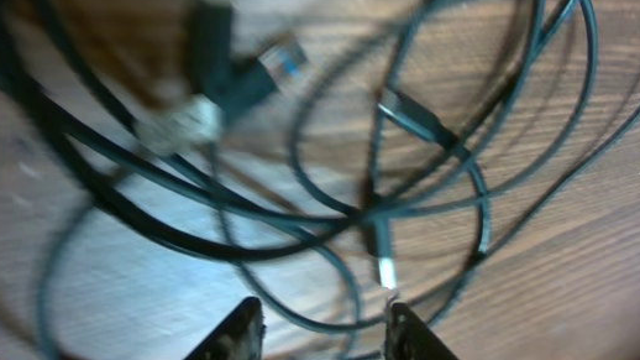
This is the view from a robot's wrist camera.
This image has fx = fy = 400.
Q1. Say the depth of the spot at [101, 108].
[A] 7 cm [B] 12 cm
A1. B

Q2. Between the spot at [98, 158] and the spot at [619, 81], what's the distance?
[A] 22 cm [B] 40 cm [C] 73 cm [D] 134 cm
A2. A

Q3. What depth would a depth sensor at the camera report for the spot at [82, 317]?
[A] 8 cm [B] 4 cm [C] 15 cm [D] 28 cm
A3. C

